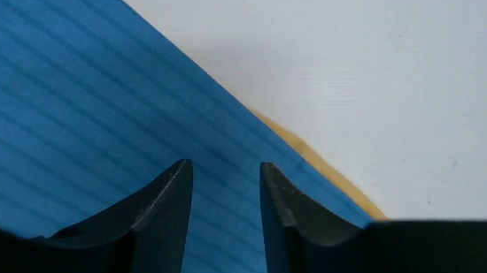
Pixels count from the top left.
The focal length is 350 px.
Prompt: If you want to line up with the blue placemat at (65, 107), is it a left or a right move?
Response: Left

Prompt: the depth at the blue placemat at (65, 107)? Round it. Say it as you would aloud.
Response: Seven inches

